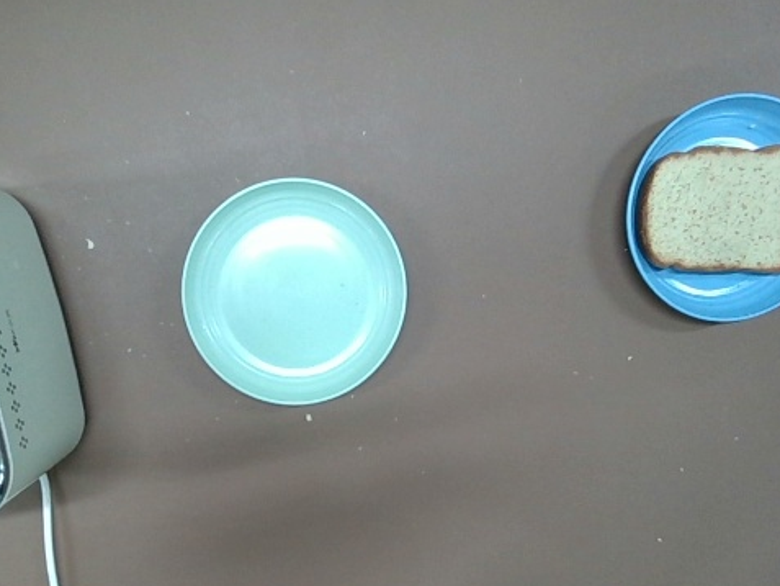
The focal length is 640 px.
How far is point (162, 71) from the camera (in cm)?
54.7
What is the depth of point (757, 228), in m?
0.57
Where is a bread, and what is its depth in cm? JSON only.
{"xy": [715, 202], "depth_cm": 56.4}
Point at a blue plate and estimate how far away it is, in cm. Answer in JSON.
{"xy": [733, 120], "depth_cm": 57.1}
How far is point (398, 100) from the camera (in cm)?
55.9
